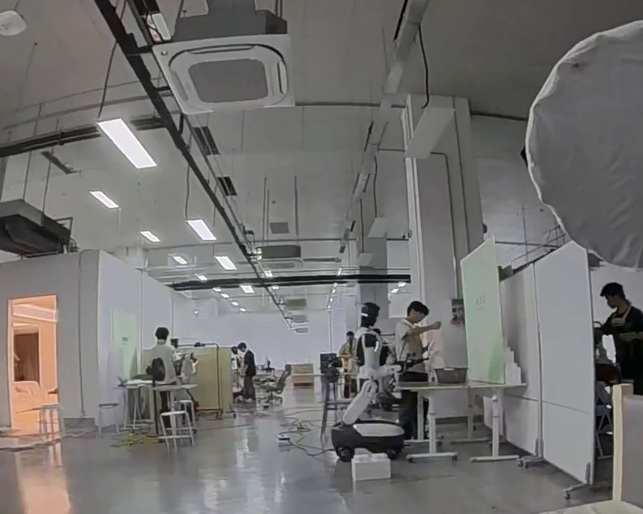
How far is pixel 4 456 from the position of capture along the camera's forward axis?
4299mm

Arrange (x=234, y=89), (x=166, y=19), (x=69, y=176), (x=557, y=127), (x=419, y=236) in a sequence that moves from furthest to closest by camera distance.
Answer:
1. (x=69, y=176)
2. (x=419, y=236)
3. (x=166, y=19)
4. (x=234, y=89)
5. (x=557, y=127)

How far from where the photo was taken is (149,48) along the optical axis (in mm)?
3264

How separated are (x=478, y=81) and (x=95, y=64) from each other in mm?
5101

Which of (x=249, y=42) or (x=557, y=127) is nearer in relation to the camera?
(x=557, y=127)

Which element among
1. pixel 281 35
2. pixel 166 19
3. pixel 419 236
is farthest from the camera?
pixel 419 236

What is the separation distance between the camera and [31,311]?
21.636 feet

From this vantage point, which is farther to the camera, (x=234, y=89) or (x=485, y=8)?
(x=485, y=8)

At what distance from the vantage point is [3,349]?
615.9 cm

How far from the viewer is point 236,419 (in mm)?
6558

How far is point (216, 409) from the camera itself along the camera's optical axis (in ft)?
21.771

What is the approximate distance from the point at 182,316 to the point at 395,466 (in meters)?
4.891

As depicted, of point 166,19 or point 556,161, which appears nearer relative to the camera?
point 556,161

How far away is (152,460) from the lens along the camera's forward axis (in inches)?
169.46

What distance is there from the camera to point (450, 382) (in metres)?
3.976

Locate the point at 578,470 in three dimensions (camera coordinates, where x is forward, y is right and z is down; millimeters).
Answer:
(2559, 1838, 1428)

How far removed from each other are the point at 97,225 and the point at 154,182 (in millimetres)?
1274

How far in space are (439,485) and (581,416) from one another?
120.1cm

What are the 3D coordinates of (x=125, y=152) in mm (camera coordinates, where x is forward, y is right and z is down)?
(4693, -2145, -1241)

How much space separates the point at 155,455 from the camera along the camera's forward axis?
454.8 centimetres

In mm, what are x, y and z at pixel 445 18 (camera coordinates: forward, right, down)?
(4849, 1371, -2915)

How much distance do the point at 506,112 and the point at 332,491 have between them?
19.874 ft

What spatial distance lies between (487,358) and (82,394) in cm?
582.3
